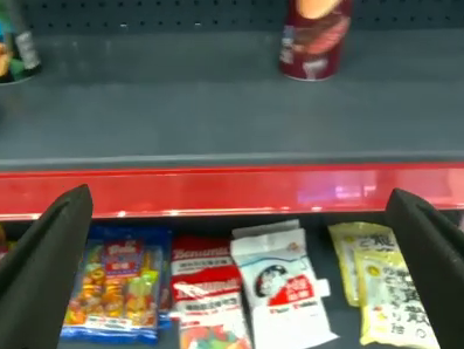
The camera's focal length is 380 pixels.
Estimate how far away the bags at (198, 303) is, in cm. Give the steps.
Physical size ≈ 11.5 cm
Endpoints: (172, 307), (240, 298)
Size in pixels = sqrt((240 - 172)^2 + (307 - 298)^2) = 69 px
Depth = focal length * physical size / size in pixels = 380 * 11.5 / 69 = 63.3 cm
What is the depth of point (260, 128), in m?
0.338
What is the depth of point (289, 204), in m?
0.313
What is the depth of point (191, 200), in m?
0.308
